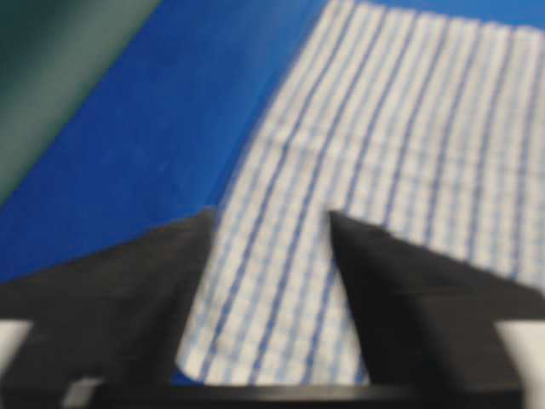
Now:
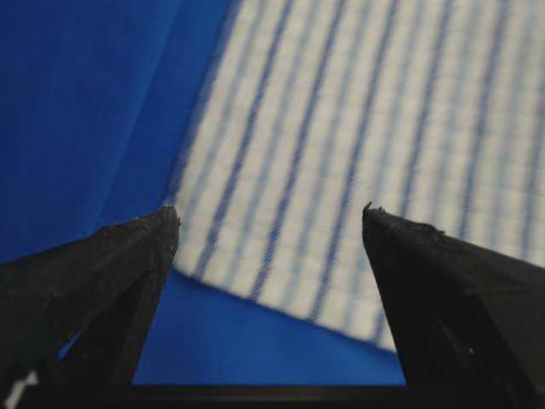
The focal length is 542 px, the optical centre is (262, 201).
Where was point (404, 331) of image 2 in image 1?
on the gripper
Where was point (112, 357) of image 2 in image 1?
on the gripper
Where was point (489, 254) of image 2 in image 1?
on the gripper
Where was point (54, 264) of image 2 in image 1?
on the gripper
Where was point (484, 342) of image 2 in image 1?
on the gripper
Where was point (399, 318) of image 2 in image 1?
on the gripper
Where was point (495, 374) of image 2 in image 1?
on the gripper
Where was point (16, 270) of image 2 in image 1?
on the gripper
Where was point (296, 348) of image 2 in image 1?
out of view
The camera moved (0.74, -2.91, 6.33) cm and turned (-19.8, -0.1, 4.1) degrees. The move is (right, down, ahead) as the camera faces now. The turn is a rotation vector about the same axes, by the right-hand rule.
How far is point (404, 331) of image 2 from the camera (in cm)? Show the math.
Same point in image 1: it moves with the camera, so can't triangulate
Depth by eye ≈ 13.1 cm
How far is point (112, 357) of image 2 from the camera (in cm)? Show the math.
Same point in image 1: it moves with the camera, so can't triangulate
Depth by eye ≈ 12.7 cm
